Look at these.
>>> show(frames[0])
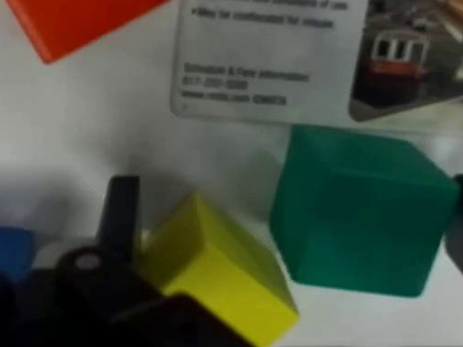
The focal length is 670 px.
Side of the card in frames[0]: right.
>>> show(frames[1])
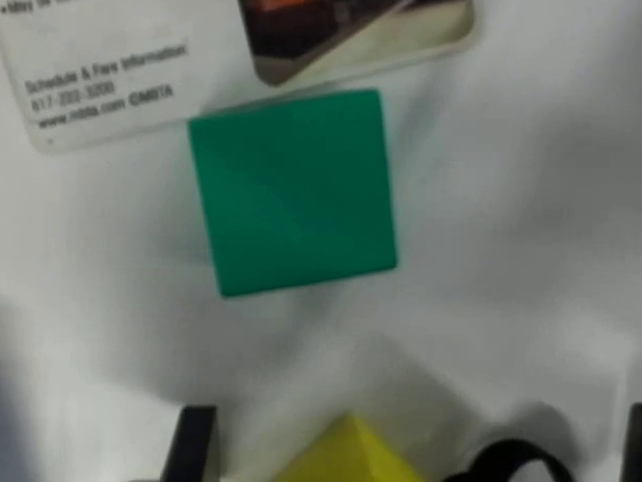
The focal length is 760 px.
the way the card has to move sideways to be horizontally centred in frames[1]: right.
